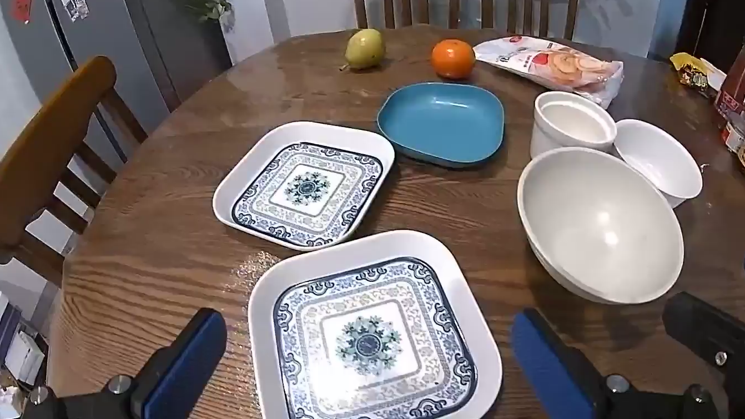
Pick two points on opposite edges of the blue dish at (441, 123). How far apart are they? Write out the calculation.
Physical span ≈ 13.4 cm
Edges: (376, 119), (504, 130)
Apparent span = √((504 − 376)² + (130 − 119)²) = 128 px
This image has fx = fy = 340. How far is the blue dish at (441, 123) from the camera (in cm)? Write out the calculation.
Depth = focal length × physical span ÷ apparent span = 340 × 13.4 ÷ 128 = 35.6 cm
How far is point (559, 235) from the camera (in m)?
0.249
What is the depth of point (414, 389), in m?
0.193
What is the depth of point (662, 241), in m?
0.194
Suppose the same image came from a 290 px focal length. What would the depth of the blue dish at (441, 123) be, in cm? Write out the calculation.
Depth = focal length × physical span ÷ apparent span = 290 × 13.4 ÷ 128 = 30.4 cm
